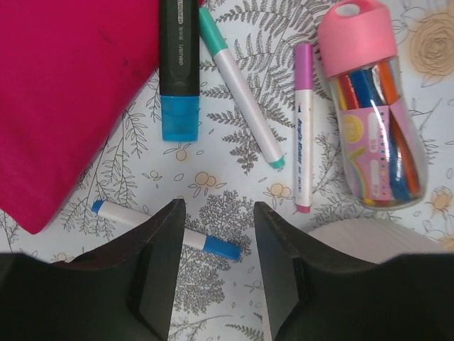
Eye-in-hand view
If I put my fingers on the right side of the blue-capped black marker at pixel (179, 14), from the camera's view, are they between the blue-capped black marker at pixel (179, 14) and the pink-capped white marker at pixel (303, 50)? Return JSON. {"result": "yes"}
With y measured downward from the top of the image, whose center has the lower y number, the blue-capped black marker at pixel (179, 14) or the blue cap at pixel (179, 109)? Return JSON. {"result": "the blue-capped black marker"}
If the screen darkens row by row starting at the top, which of the pink-capped white marker at pixel (303, 50) or the blue cap at pixel (179, 109) goes dark first? Return JSON. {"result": "the pink-capped white marker"}
Would a coin placed midway between the pink-capped white marker at pixel (303, 50) and the blue cap at pixel (179, 109) be on the right of the blue cap at pixel (179, 109) in the photo? Return JSON. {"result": "yes"}
